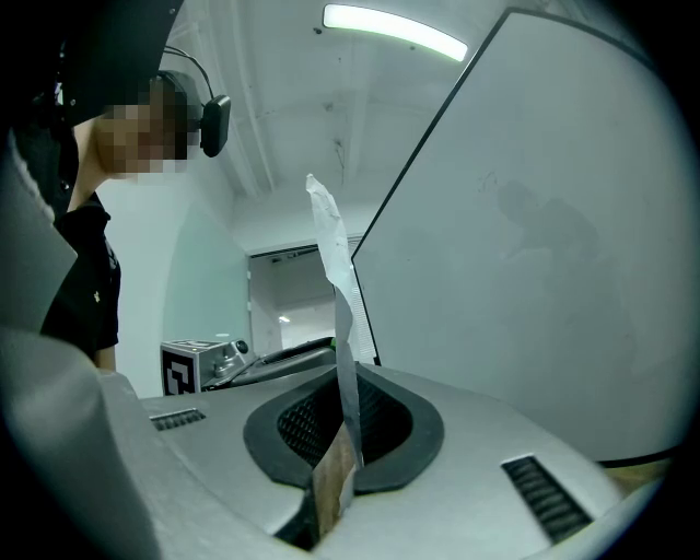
Which of the surface at (401, 186) and the surface at (275, 340) is the camera farther from? Reply in plain English. The surface at (275, 340).
How far are the surface at (428, 327) and the surface at (260, 372) from each other? Reply in plain English. It comes to 44.4 centimeters.
Need the closer of the surface at (222, 316) and the surface at (465, 295) to the camera. Reply in plain English. The surface at (465, 295), by the look of it.
depth from camera for the surface at (477, 155)
Reply in plain English. The camera is 25.1 centimeters from the surface at (477, 155).
Estimate the real-world distance between the surface at (401, 186) and the surface at (222, 316). Reply in plain English. approx 140.9 centimeters
The surface at (260, 372) — depth? Reply in plain English. Maybe 13.2 centimeters.
If I'm looking through this camera, how far away is the surface at (428, 327)? Reply in plain English. Approximately 44.4 centimeters.
How far do you reckon the surface at (465, 295) is from the surface at (275, 340)? Reply in plain English. My estimate is 296.3 centimeters.
